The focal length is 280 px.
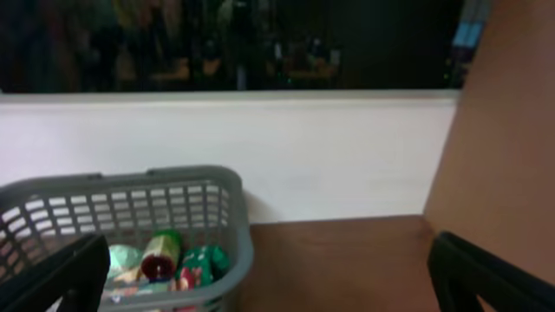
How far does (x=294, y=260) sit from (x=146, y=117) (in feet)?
1.66

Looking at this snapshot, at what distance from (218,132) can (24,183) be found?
384mm

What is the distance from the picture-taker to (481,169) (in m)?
0.65

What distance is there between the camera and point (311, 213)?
0.84 m

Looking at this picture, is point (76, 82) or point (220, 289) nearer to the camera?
point (220, 289)

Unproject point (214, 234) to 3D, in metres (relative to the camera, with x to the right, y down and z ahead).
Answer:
(-0.133, 0.176, 0.620)

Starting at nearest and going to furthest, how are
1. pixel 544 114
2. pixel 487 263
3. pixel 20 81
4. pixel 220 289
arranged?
pixel 487 263
pixel 220 289
pixel 544 114
pixel 20 81

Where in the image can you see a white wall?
[329,148]

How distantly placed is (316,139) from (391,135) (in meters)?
0.20

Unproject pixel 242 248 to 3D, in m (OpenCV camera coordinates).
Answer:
(-0.044, 0.127, 0.381)

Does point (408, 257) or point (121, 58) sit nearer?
point (121, 58)

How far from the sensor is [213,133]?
2.274ft

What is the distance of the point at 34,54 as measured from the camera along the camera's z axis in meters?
0.65

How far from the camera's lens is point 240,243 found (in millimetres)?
389

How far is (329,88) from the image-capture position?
729mm

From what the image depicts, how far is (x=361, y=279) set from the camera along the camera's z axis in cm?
67.0

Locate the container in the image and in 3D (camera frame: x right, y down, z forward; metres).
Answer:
(130, 178), at (-0.279, 0.047, 0.542)

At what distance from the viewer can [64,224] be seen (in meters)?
0.55

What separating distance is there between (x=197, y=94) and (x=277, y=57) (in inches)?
8.39
